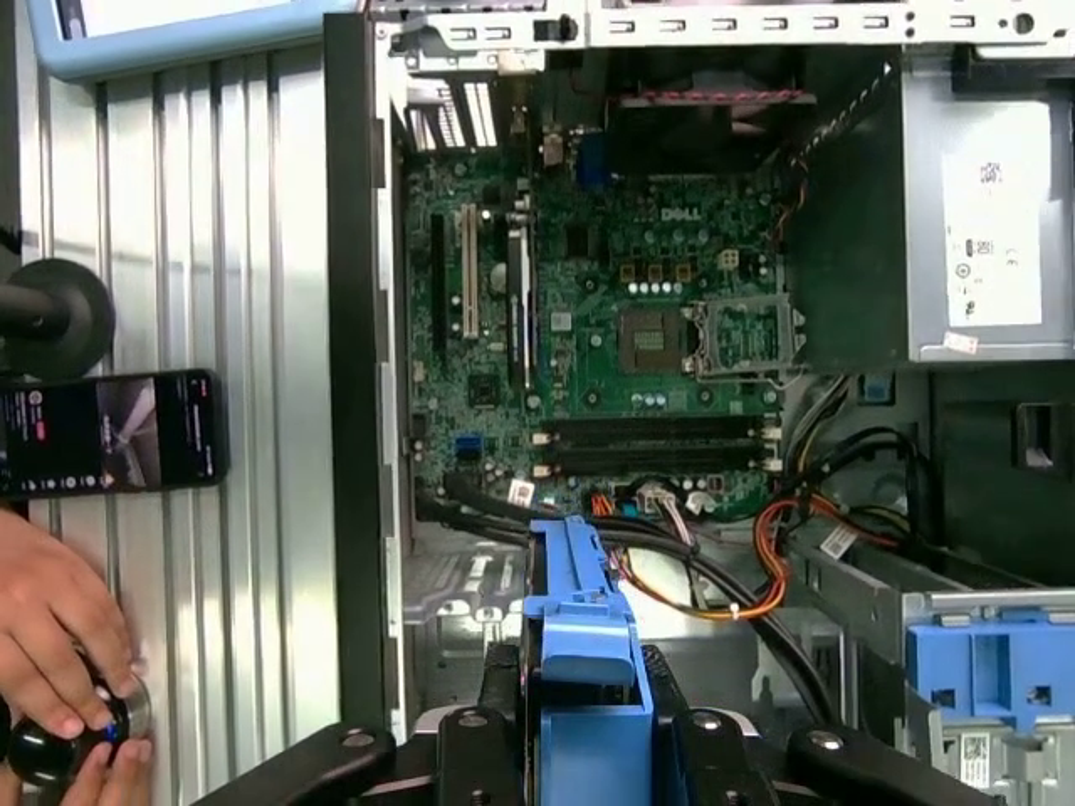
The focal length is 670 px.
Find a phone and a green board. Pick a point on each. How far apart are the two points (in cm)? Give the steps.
Phone: pixel (110, 430), depth ~ 44.4 cm
Green board: pixel (622, 353), depth ~ 43.7 cm
Offset across the image ~ 34.8 cm
Depth offset = 44.4 - 43.7 = 0.7 cm
Straight-line distance = sqrt(offset across the image**2 + depth offset**2) = sqrt(34.8**2 + 0.7**2) = 34.8 cm
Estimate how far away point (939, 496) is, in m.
0.438
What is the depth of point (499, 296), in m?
0.439
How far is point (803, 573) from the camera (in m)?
0.409
